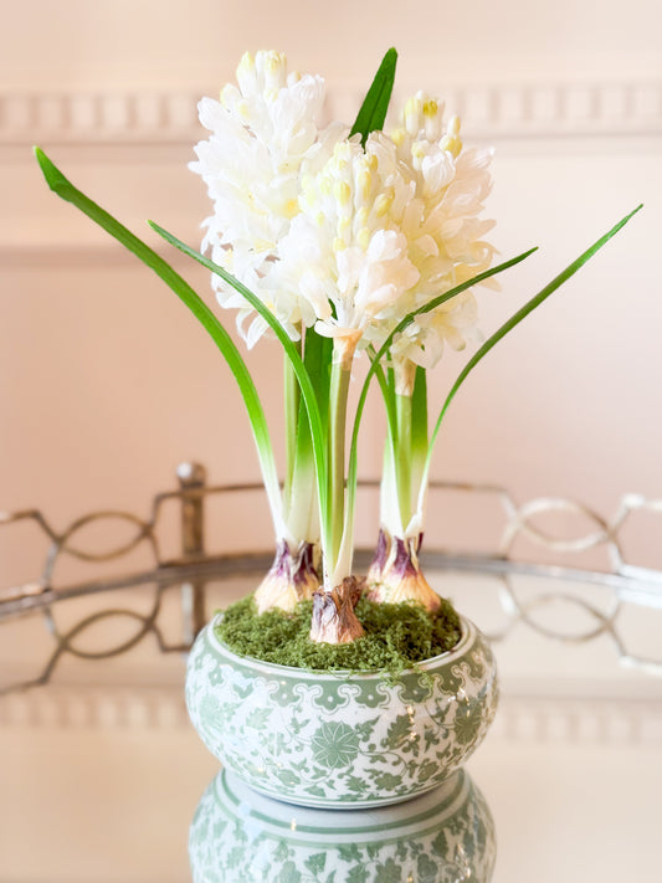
Ignoring perspective, which is bigger, the ceramic bowl rim at [342, 673] or the green and white ceramic bowl at [340, 723]?
The green and white ceramic bowl
length the green moss at [365, 653] please
No need to be exact.
About 14 cm
